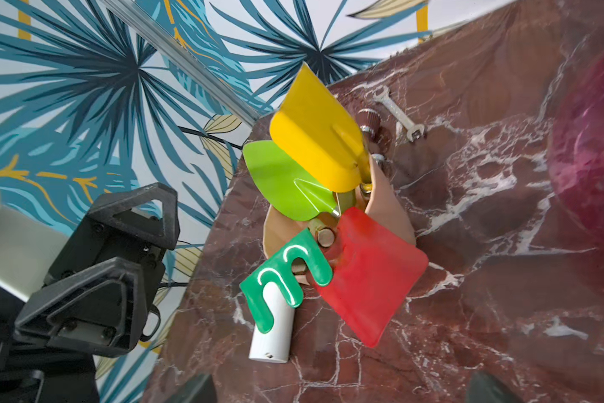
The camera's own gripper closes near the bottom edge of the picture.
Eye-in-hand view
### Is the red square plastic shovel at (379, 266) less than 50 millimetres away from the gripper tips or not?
no

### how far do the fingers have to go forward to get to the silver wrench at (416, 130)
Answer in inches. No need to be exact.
13 inches

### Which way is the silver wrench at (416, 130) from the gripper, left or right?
right

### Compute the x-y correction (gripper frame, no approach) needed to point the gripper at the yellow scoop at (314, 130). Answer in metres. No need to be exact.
left: 0.02 metres / up: 0.05 metres

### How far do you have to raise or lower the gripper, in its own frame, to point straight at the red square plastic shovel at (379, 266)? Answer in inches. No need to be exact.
down: 1 inch

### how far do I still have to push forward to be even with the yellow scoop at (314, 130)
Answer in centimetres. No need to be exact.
14 centimetres

